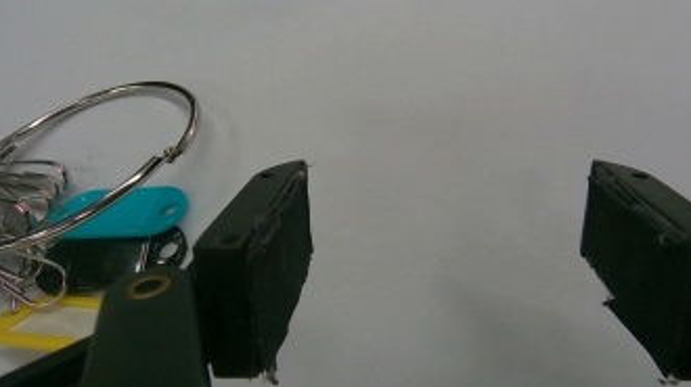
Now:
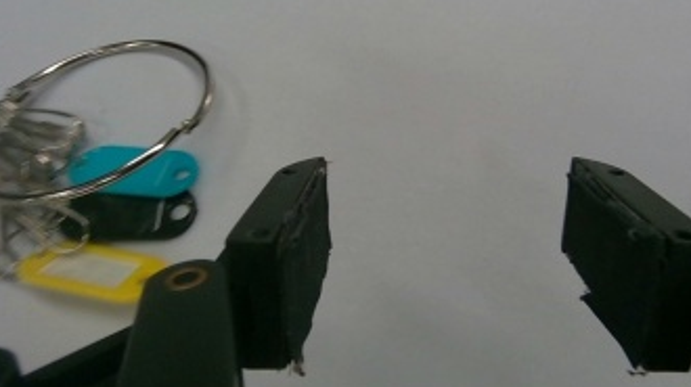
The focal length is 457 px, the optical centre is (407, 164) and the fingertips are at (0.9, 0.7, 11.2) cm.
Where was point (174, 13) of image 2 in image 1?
[161, 57]
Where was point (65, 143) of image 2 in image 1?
[48, 191]
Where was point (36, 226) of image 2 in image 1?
[12, 283]
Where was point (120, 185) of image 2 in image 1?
[102, 224]
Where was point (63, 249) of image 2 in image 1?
[40, 304]
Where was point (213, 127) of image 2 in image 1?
[201, 160]
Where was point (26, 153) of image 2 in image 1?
[5, 205]
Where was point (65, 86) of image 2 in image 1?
[52, 139]
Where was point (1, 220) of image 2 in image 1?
out of view
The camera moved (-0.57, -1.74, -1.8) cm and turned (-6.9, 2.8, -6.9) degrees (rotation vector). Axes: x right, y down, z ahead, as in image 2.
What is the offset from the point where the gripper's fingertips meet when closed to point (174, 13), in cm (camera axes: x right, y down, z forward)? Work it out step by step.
In image 1: (161, 57)
Lens distortion: small
Without the rotation = (161, 57) rotated by (6.9, -2.8, 6.9) degrees = (140, -40)
Parallax in y = -40 − 13 = -53 px
Pixels from centre = -40 − 164 = -204 px
Depth = (focal length × move down − pixels from centre × move ahead) ÷ parallax = (457 × (-1.74) − (-204) × (-1.8)) ÷ (-53) = (-795.18 − 367.2) ÷ (-53) = -1162.38 ÷ (-53) = 21.9 cm
Right of the camera = (x − centre x) × depth ÷ focal length = (174 − 407) × 21.9 ÷ 457 = -11.2 cm
Down from the camera = (y − centre y) × depth ÷ focal length = (13 − 164) × 21.9 ÷ 457 = -7.2 cm
Offset = (right, down, depth) − fingertips = (-11.2, -7.2, 21.9) − (0.9, 0.7, 11.2) = (-12.1, -7.9, 10.7) cm
Between the fingers? no
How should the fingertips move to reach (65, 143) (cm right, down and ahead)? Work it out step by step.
In image 1: (48, 191)
Lens distortion: small
Without the rotation = (48, 191) rotated by (6.9, -2.8, 6.9) degrees = (11, 89)
Parallax in x = 11 − 65 = -54 px
Pixels from centre = 11 − 407 = -396 px
Depth = (focal length × move right − pixels from centre × move ahead) ÷ parallax = (457 × (-0.57) − (-396) × (-1.8)) ÷ (-54) = (-260.49 − 712.8) ÷ (-54) = -973.29 ÷ (-54) = 18.0 cm
Right of the camera = (x − centre x) × depth ÷ focal length = (65 − 407) × 18.0 ÷ 457 = -13.5 cm
Down from the camera = (y − centre y) × depth ÷ focal length = (143 − 164) × 18.0 ÷ 457 = -0.8 cm
Offset = (right, down, depth) − fingertips = (-13.5, -0.8, 18.0) − (0.9, 0.7, 11.2) = (-14.4, -1.5, 6.8) cm
Between the fingers? no
